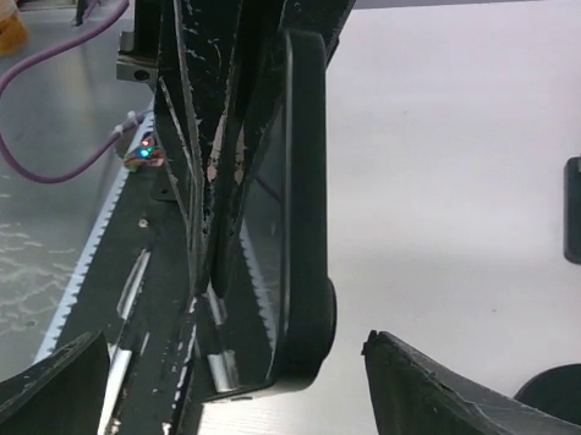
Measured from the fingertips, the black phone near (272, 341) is 6.2 centimetres away.
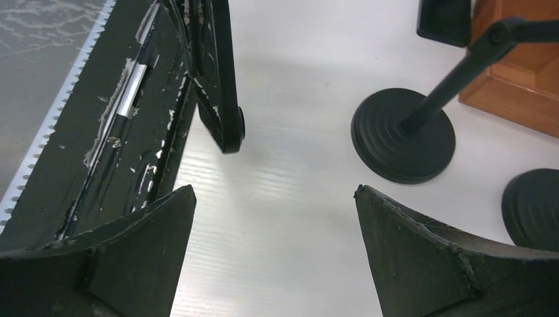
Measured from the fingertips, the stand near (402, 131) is 20.8 centimetres away.
